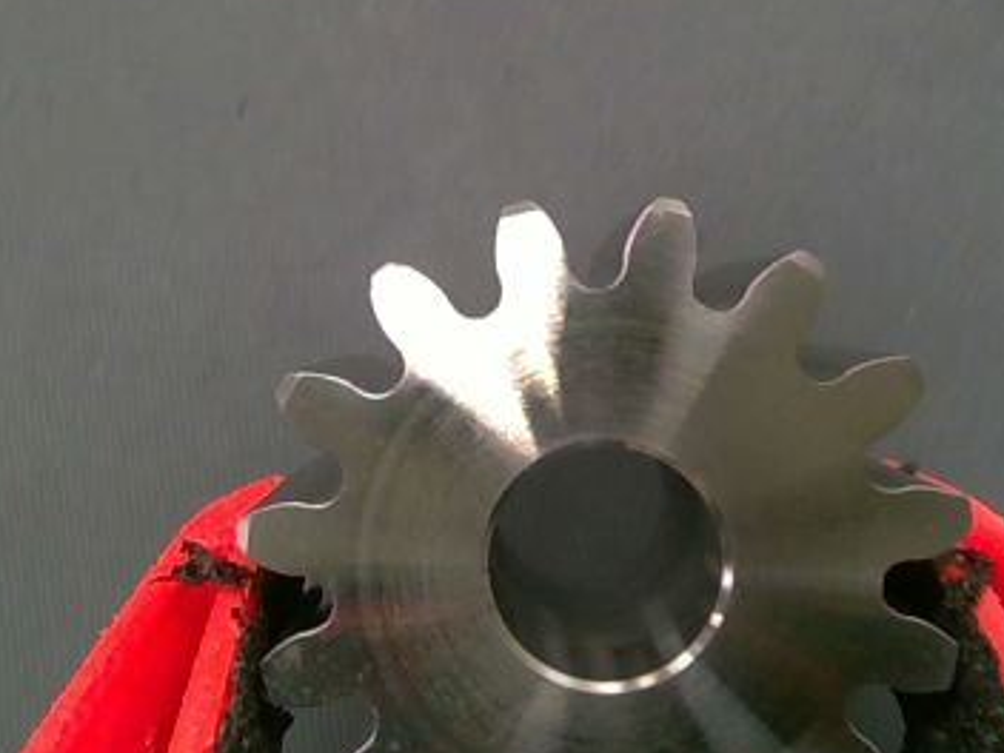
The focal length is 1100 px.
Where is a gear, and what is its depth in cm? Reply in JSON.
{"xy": [643, 731], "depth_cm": 7.2}
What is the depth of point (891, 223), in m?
0.139
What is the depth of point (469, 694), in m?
0.072
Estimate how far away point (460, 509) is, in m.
0.072
